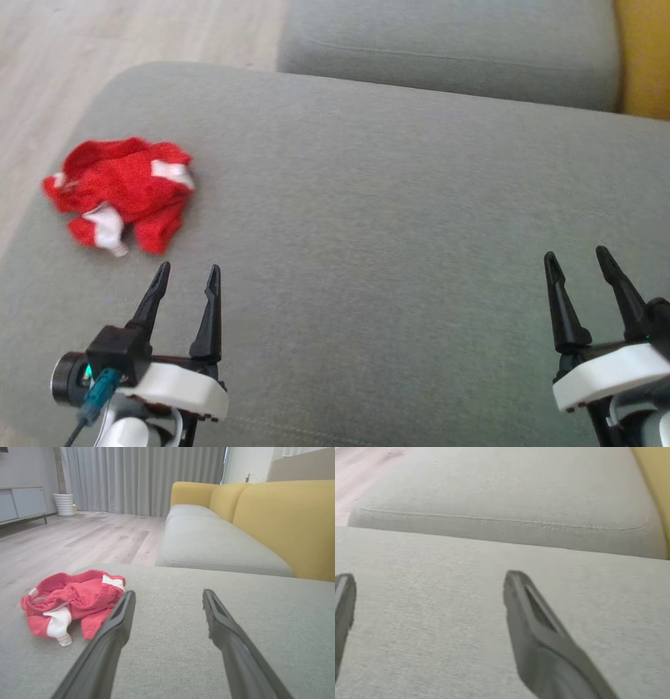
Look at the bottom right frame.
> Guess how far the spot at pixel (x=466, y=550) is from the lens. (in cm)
44.9 cm
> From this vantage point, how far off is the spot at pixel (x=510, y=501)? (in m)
0.635 m
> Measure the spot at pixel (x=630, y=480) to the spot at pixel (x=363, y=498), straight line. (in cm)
51.0 cm
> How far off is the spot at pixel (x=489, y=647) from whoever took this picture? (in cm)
30.1 cm
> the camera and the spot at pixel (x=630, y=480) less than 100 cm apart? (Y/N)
Y
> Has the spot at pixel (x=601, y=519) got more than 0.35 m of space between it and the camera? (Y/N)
Y
